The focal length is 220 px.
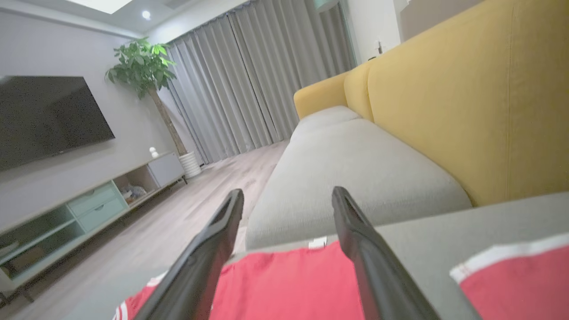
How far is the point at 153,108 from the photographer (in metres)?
3.17

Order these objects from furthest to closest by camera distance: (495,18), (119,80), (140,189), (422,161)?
(119,80) → (140,189) → (422,161) → (495,18)

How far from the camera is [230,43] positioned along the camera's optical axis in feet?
10.70

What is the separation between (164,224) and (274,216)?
5.366ft

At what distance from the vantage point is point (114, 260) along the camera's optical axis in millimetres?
1510

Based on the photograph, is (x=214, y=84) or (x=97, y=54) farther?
(x=214, y=84)

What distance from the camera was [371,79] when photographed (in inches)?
48.22

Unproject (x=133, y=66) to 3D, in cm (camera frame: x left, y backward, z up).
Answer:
(187.3, -264.7, 138.0)

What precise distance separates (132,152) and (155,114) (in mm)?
810

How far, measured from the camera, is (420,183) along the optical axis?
500 mm

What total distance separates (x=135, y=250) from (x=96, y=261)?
14.44 inches

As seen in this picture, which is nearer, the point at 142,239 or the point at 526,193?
the point at 526,193

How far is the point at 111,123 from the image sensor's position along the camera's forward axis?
2501 mm

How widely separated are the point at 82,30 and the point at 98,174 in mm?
1742

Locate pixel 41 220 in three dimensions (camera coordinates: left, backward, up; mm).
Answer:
(1883, -1607, -330)

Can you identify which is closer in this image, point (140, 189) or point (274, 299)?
point (274, 299)

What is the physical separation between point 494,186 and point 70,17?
12.451 feet

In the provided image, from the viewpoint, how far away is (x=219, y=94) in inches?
139.98

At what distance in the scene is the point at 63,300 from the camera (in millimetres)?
1224

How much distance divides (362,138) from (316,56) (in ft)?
9.13

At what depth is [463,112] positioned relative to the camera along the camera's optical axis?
1.488ft

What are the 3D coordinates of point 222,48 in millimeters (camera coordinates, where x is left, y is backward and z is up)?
(940, -3300, 1961)

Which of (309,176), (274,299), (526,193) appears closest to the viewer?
(274,299)
